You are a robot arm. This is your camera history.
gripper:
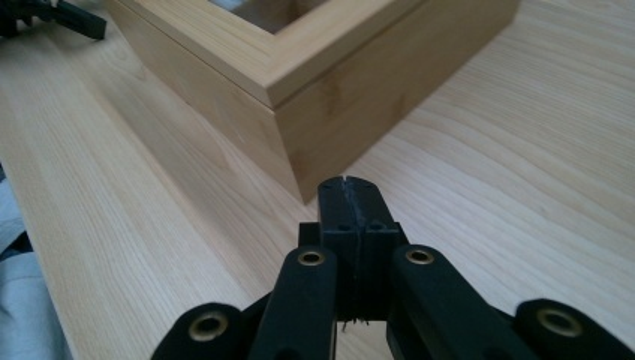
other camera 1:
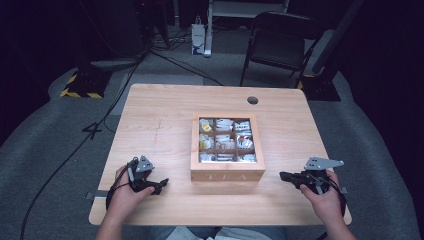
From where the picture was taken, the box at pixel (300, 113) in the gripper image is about 140 millimetres away.
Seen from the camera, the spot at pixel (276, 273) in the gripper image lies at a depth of 171 millimetres.
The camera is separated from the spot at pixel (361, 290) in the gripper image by 78 millimetres.
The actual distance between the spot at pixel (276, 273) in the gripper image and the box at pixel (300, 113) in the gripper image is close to 85 millimetres.
